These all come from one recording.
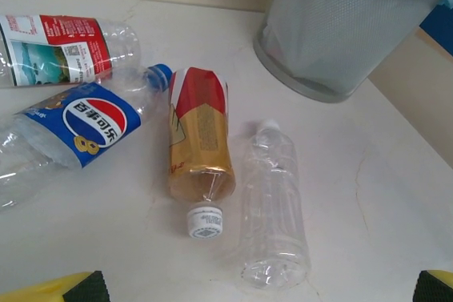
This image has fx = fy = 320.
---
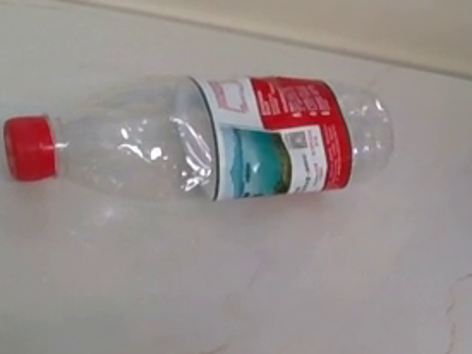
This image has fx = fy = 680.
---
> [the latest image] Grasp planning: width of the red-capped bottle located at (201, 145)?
6.8 centimeters.
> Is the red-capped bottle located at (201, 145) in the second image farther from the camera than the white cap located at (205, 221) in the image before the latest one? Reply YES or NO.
YES.
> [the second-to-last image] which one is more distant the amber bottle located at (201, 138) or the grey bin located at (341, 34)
The grey bin.
